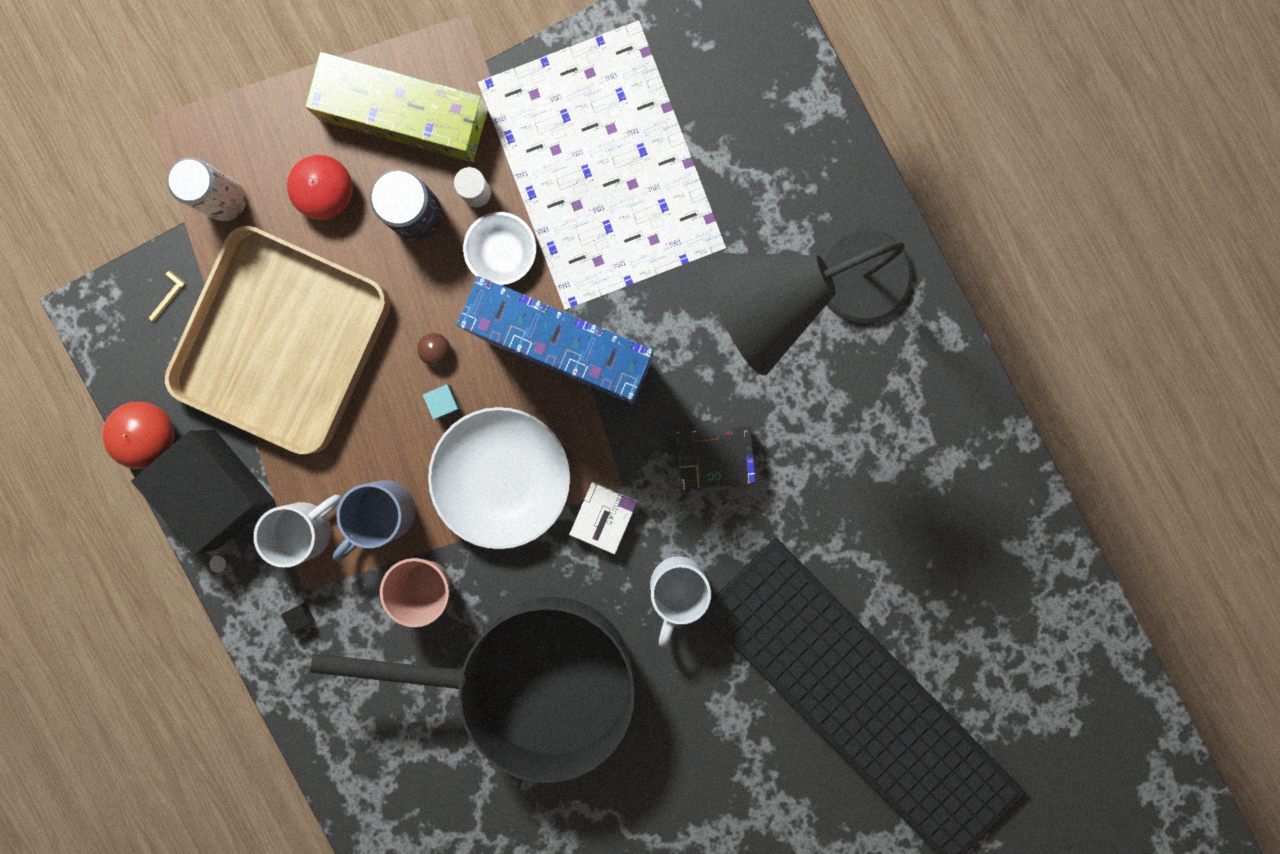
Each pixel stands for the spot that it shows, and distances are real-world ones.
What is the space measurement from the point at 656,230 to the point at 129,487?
1.14m

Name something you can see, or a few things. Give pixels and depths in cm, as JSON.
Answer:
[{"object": "box", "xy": [555, 339], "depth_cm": 138.9}, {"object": "can", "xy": [405, 204], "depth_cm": 153.6}]

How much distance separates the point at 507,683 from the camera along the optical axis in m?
1.66

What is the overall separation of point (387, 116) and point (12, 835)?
1.49m

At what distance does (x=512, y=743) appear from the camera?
64.98 inches

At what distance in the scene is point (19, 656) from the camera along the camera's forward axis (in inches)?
90.52

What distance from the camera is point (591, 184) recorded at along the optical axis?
1658mm

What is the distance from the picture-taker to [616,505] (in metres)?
1.63

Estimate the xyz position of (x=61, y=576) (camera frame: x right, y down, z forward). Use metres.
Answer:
(-0.978, 0.253, 2.299)

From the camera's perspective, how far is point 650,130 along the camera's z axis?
65.26 inches

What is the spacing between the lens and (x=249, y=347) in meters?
1.66

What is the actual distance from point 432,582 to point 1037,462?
0.75 meters

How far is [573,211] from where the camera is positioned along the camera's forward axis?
165.8 centimetres

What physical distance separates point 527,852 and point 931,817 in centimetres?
49.3

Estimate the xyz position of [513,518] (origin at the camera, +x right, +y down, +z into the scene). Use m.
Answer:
(-0.154, 0.111, 1.650)

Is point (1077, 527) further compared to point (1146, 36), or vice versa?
point (1146, 36)

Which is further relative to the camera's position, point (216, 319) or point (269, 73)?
point (269, 73)
